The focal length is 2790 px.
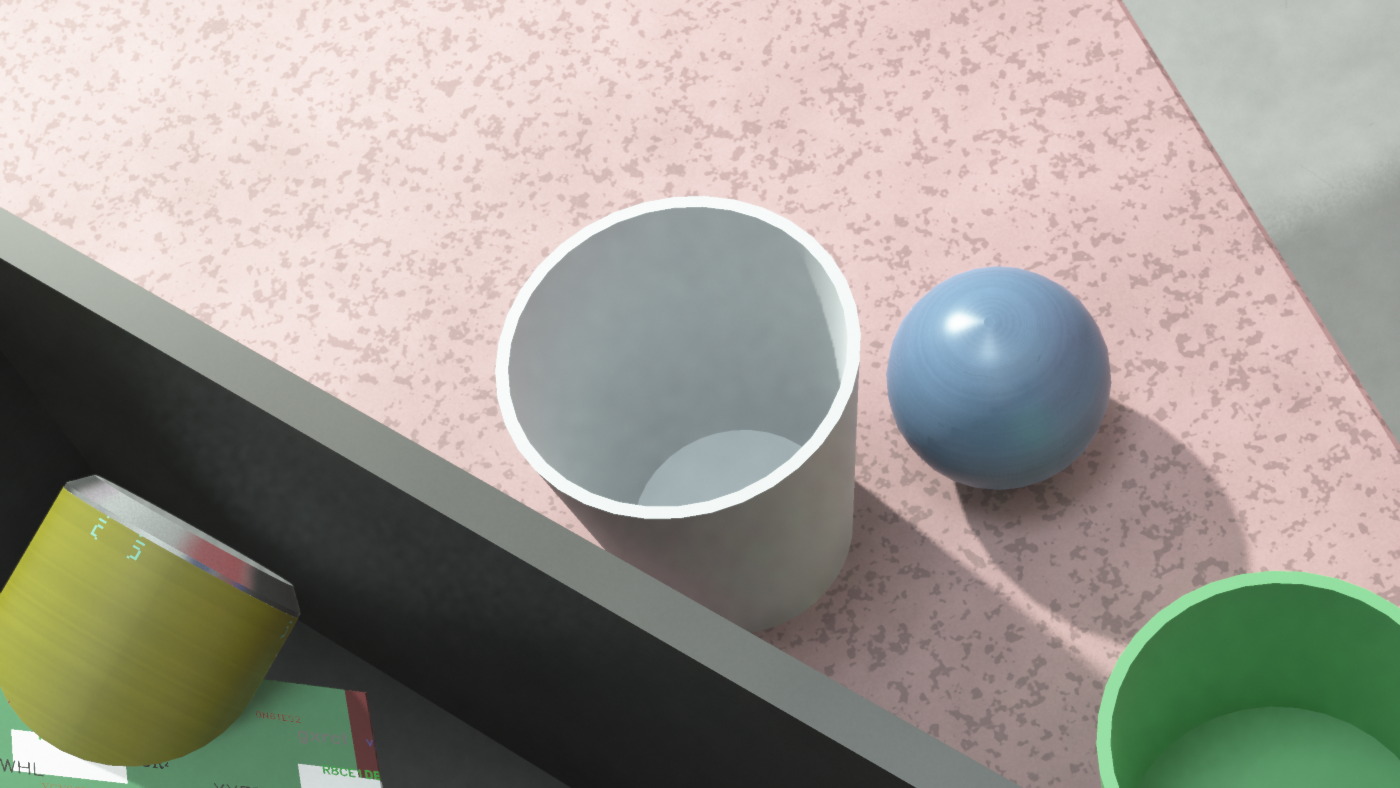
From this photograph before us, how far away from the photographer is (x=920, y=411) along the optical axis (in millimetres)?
693

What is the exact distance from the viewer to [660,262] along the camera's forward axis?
0.687 m

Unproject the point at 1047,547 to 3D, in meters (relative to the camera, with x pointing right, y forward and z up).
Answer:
(0.089, 0.716, -0.039)

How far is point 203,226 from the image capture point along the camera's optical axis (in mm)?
810

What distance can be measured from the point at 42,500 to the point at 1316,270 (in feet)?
3.026

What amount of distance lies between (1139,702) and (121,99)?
374mm

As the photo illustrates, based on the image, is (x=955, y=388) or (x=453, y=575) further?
(x=955, y=388)

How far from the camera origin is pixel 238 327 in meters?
0.791

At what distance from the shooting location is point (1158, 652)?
629 millimetres

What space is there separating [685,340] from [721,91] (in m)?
0.117

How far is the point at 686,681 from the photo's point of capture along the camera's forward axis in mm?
547

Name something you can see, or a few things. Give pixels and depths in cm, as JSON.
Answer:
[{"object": "ball", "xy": [998, 378], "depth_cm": 68.1}]

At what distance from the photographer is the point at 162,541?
53.1cm

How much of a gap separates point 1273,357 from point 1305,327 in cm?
1.2

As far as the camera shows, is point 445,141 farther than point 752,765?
Yes

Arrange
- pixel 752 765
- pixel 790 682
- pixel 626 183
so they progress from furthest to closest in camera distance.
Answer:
pixel 626 183 > pixel 752 765 > pixel 790 682

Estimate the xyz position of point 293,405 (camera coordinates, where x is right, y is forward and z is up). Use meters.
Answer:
(-0.083, 0.572, -0.002)

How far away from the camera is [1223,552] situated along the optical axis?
0.707 meters
